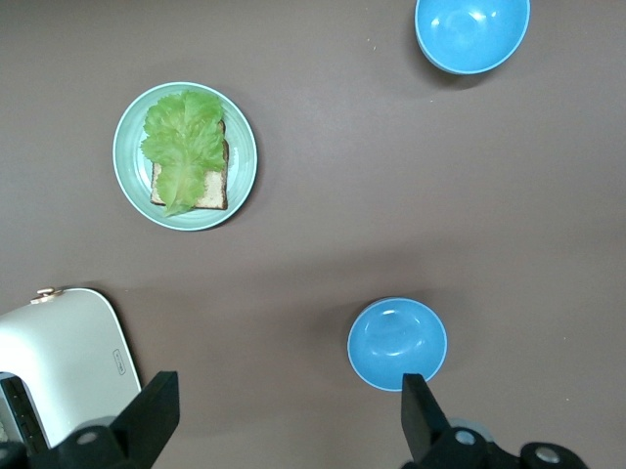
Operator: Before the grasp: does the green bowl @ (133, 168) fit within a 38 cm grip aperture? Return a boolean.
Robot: true
